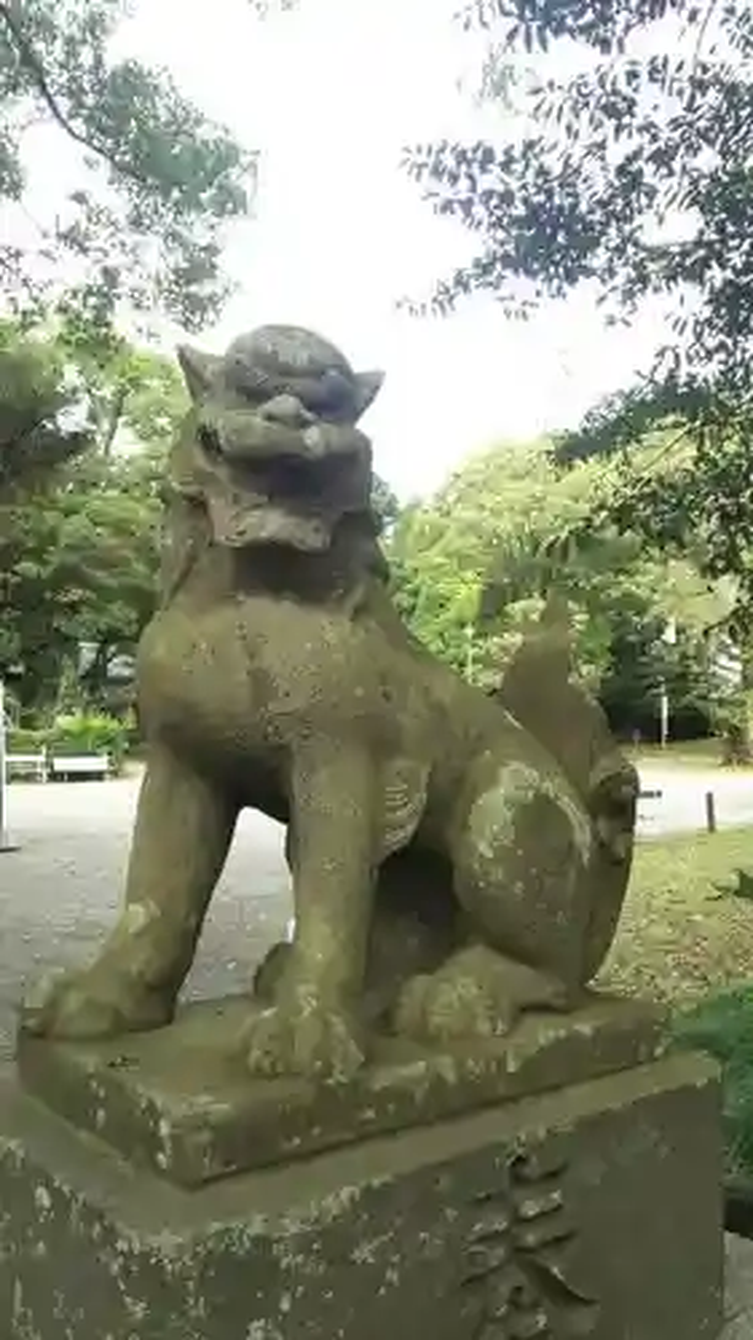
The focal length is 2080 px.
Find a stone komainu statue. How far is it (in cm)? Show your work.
Pixel: (341, 757)
Edges: (229, 349), (432, 1041)
Span in pixels = sqrt((432 - 229)^2 + (1041 - 349)^2) = 721 px
Physical span ≈ 85.8 cm
Depth = focal length * physical span / span in pixels = 2080 * 85.8 / 721 = 247.5 cm
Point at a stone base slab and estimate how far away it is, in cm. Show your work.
Pixel: (298, 1118)
Edges: (30, 1092), (657, 1049)
Span in pixels = sqrt((657 - 30)^2 + (1092 - 1049)^2) = 628 px
Physical span ≈ 70.5 cm
Depth = focal length * physical span / span in pixels = 2080 * 70.5 / 628 = 233.5 cm
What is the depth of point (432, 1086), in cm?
235.8
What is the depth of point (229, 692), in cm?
241.9
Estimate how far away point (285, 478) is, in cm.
239.5
